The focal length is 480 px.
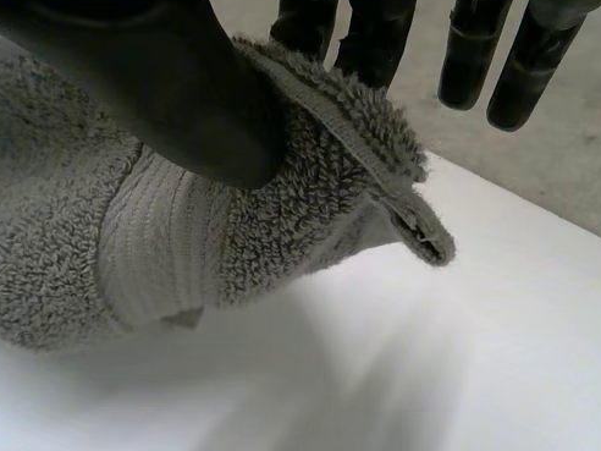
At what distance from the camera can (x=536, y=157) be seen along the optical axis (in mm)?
633

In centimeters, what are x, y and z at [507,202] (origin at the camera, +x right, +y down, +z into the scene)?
(26.9, -3.0, 61.4)

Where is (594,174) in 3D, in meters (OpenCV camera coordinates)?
(0.381, -0.067, 0.606)

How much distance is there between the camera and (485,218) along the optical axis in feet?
1.826

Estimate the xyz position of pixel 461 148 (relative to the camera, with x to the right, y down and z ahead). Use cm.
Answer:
(22.9, -10.9, 67.8)

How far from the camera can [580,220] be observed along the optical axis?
0.632 meters

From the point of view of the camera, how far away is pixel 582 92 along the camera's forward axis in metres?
0.584

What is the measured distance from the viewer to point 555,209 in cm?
64.3

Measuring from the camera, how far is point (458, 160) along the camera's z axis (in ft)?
2.245

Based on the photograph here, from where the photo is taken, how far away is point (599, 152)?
59.6 cm

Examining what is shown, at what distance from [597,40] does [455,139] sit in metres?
0.206

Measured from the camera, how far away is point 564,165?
0.620 m

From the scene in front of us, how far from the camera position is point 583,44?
56.7 centimetres
